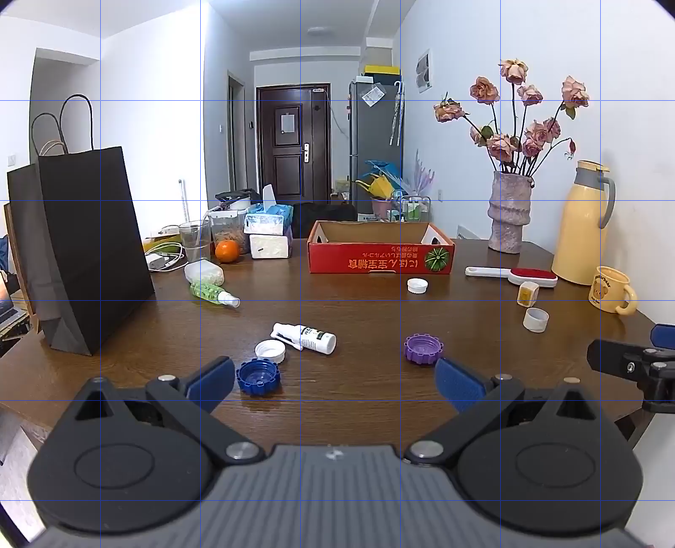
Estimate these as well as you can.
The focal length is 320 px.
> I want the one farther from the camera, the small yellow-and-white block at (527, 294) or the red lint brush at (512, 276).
The red lint brush is farther.
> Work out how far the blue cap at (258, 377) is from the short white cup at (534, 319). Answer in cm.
My estimate is 44.3 cm.
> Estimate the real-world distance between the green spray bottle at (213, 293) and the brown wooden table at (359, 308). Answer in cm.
They're about 27.0 cm apart.
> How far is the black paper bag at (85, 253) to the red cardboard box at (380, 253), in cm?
They're about 58.1 cm apart.
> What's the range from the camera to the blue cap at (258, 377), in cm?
That's 37.7 cm.
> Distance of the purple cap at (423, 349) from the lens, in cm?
41.8 cm from the camera.
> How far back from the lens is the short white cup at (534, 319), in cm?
Roughly 45.4 cm from the viewpoint.
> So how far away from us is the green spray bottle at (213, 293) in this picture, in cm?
Roughly 55.7 cm from the viewpoint.
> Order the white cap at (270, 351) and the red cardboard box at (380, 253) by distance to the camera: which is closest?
The white cap is nearer.
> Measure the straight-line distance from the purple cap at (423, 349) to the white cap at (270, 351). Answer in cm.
Roughly 20.9 cm in a straight line.
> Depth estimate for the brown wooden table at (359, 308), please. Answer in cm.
Somewhere near 55.4 cm.
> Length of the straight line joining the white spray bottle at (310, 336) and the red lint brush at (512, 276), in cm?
Roughly 48.7 cm.
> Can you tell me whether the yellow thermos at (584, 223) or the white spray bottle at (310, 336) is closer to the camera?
The white spray bottle is nearer the lens.
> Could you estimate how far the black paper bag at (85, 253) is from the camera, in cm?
I'd say 39.3 cm.
